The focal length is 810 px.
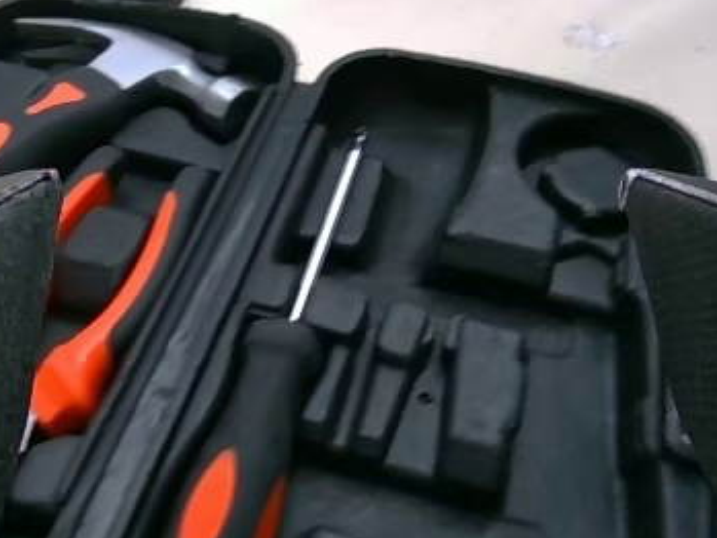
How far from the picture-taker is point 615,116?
0.976ft

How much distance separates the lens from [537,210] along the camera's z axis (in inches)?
10.64

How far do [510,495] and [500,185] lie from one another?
4.12 inches

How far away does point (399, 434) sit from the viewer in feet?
0.74

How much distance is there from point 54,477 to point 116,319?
49 mm

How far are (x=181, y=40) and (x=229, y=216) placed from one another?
0.10m

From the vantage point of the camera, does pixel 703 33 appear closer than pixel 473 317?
No

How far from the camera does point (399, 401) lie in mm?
230

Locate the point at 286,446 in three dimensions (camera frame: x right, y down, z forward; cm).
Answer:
(-1.9, 4.7, 21.3)

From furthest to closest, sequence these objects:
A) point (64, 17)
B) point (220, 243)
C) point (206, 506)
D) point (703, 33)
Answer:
point (703, 33), point (64, 17), point (220, 243), point (206, 506)

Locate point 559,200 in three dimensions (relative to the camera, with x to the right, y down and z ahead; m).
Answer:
(0.068, -0.024, 0.281)

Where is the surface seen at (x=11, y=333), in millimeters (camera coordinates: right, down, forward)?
(-35, 7, 79)

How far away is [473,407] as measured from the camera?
0.23 metres

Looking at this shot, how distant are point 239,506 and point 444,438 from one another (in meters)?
0.06

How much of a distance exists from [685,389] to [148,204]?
0.696ft

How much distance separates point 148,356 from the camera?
0.717 ft

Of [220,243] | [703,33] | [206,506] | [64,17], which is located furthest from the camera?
[703,33]

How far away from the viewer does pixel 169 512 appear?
0.20 m

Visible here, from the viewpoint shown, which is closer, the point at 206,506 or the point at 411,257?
the point at 206,506

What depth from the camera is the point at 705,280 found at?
0.09 metres

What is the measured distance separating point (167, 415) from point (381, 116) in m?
0.16

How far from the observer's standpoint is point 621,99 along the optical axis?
0.30 m
